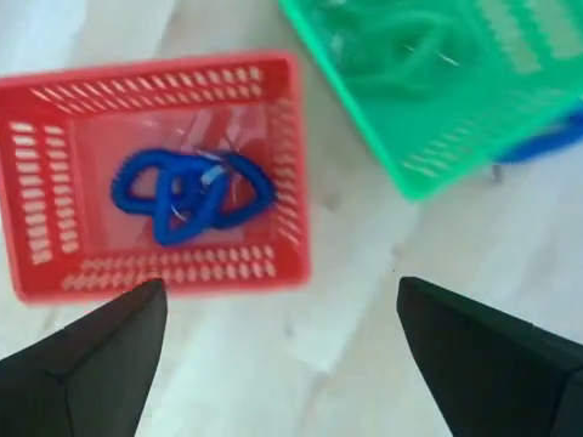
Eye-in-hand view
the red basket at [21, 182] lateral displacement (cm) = 12.7 left
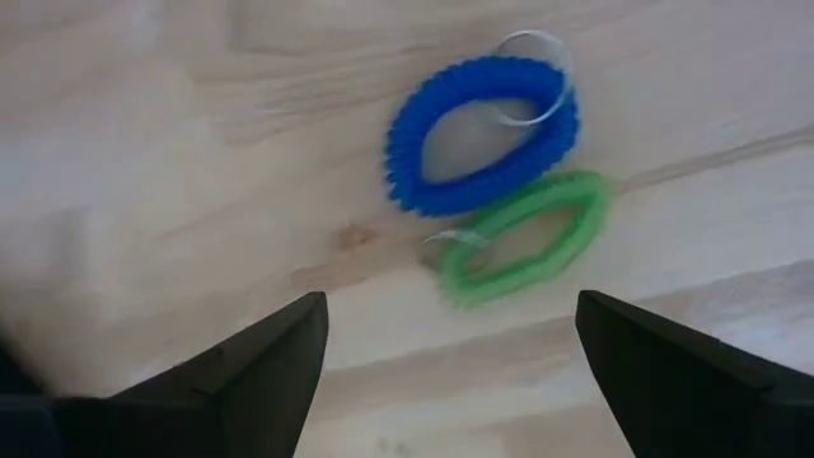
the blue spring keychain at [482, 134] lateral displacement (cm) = 1.2 right
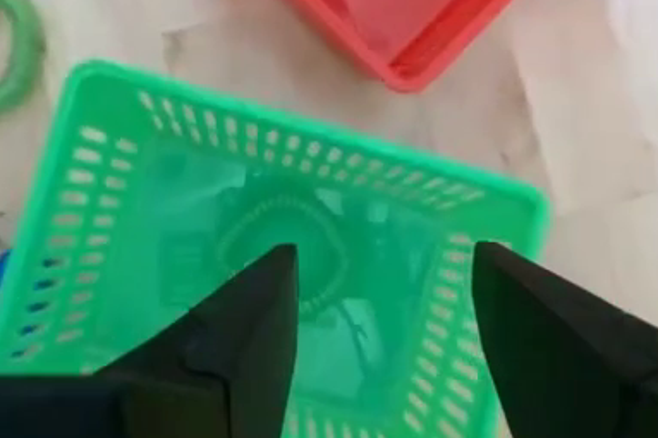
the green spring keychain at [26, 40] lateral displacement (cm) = 12.7 left
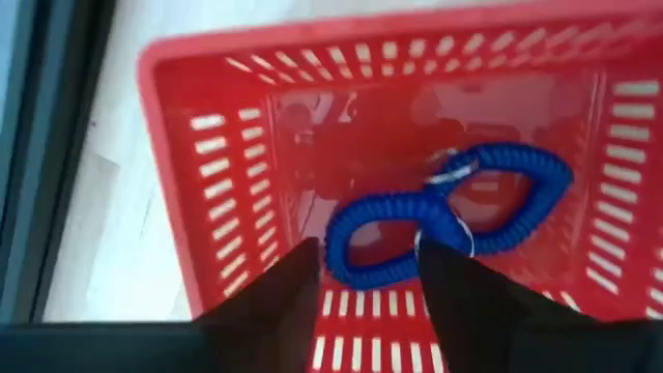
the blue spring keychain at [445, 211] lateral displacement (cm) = 3.2 right
